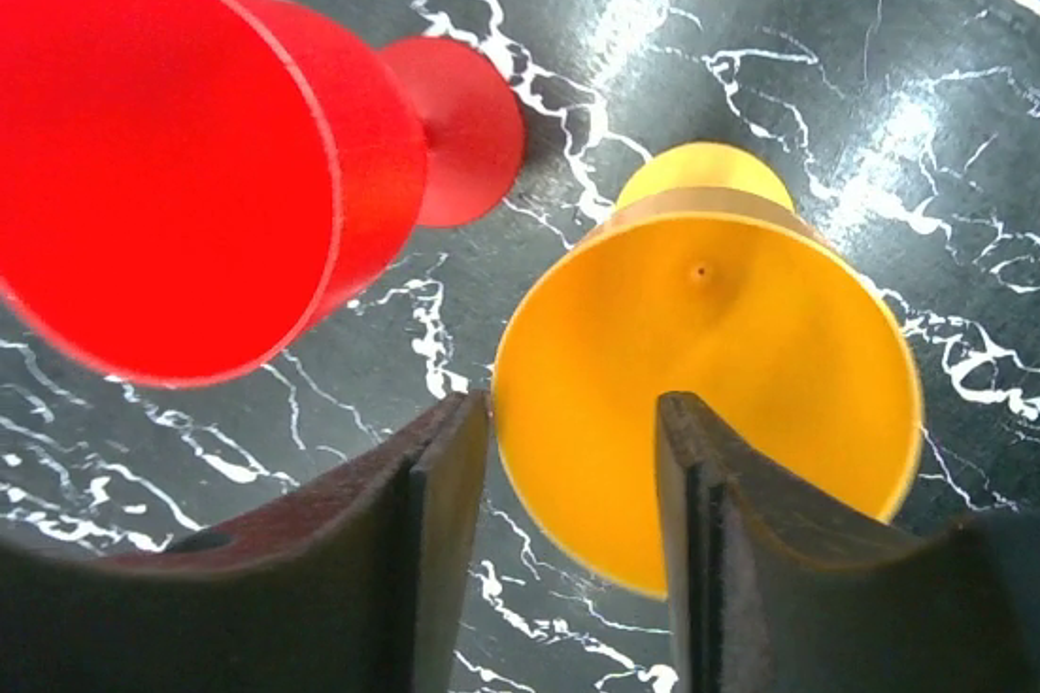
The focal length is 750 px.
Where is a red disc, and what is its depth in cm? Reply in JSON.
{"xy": [455, 87], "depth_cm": 28.6}
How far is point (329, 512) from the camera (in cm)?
8.2
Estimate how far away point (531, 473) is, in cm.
16.0
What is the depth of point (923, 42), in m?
0.266
